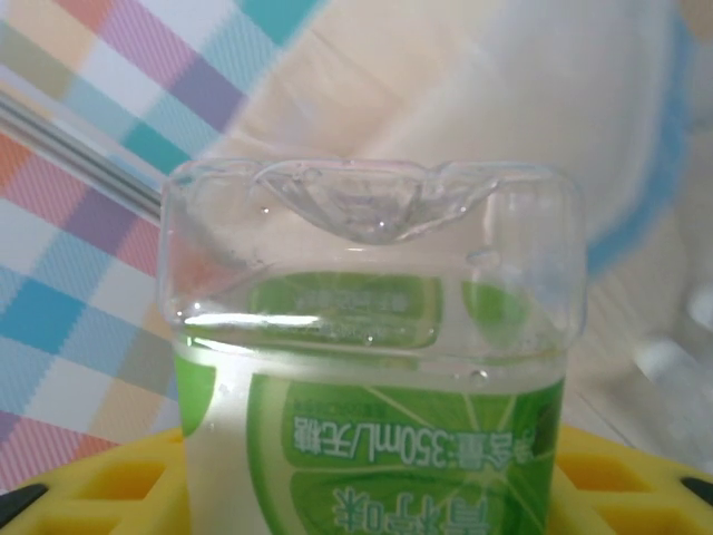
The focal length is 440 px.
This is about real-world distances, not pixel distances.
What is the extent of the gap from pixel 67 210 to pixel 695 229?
80.2cm

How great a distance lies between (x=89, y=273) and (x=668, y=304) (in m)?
0.745

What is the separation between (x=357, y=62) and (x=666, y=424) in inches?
14.25

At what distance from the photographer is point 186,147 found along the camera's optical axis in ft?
2.092

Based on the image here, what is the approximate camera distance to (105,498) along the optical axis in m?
0.063

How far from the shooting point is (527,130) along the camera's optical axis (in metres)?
0.378

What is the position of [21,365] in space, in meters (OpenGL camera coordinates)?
(-0.460, -0.134, -0.605)

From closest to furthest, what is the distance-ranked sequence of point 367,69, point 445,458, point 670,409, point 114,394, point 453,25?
1. point 445,458
2. point 670,409
3. point 453,25
4. point 367,69
5. point 114,394

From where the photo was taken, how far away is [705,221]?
0.356 metres

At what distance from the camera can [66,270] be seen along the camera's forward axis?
666 millimetres

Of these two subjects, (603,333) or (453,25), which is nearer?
(603,333)

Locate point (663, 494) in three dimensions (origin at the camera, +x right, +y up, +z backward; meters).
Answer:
(0.042, -0.030, -0.058)

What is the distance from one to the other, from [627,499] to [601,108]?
363 mm

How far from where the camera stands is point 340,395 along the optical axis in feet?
0.174

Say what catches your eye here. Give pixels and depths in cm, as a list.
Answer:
- green-label bottle (373, 379): 5.3 cm

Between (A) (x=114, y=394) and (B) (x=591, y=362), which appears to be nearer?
(B) (x=591, y=362)

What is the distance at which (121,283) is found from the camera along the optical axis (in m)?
0.719

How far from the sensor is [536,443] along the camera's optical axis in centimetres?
5.3
